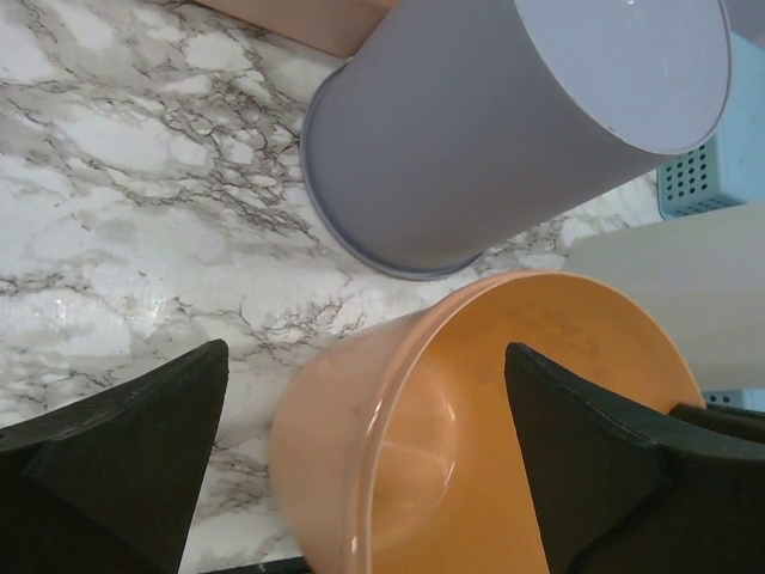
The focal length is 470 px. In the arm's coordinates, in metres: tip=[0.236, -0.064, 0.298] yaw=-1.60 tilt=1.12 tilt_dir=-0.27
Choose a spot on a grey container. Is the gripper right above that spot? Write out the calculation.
Grey container: pixel (482, 116)
Going straight down, the gripper lands at: (235, 372)
Error right in the picture ≈ 0.099 m
Error up in the picture ≈ 0.142 m
Picture right, in the arm's axes = (cos(yaw), sin(yaw)) = (cos(-1.60), sin(-1.60)) = (-0.029, -1.000)
Picture up, in the arm's axes = (-sin(yaw), cos(yaw)) = (1.000, -0.029)
Move = error right * picture right + error up * picture up = 0.099 * (-0.029, -1.000) + 0.142 * (1.000, -0.029) = (0.139, -0.103) m
New position = tip + move = (0.236, -0.064) + (0.139, -0.103) = (0.375, -0.167) m
Length of the move = sqrt(0.139^2 + (-0.103)^2) = 0.173 m
Lined up (within 0.02 m)? 0.173 >= 0.02, so no
